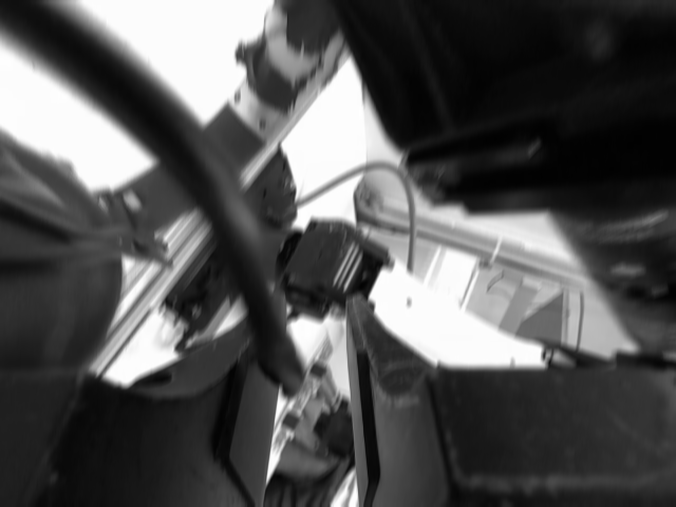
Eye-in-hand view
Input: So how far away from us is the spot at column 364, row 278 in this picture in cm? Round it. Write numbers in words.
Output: thirty-six centimetres
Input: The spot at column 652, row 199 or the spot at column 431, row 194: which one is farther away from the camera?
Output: the spot at column 431, row 194
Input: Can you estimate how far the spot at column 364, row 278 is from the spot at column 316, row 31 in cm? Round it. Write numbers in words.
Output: twenty-five centimetres
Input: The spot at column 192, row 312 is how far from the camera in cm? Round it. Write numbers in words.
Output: thirteen centimetres
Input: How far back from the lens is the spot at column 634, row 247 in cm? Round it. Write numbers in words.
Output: twelve centimetres
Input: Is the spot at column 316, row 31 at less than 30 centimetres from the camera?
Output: yes
